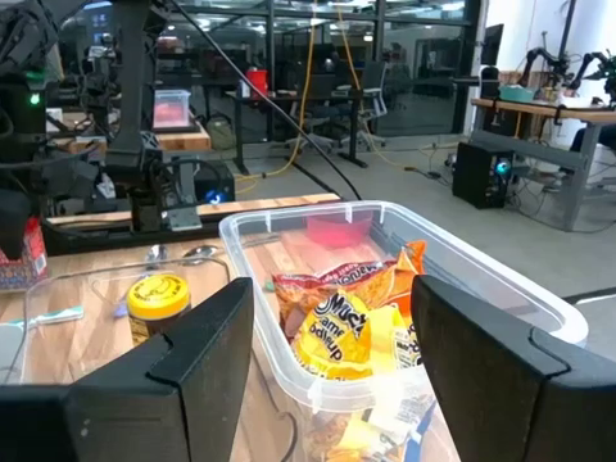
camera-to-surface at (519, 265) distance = 8 feet
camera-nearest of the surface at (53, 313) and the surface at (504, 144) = the surface at (53, 313)
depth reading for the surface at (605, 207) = 11 feet
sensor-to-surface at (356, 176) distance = 14 feet
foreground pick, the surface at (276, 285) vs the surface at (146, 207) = the surface at (276, 285)
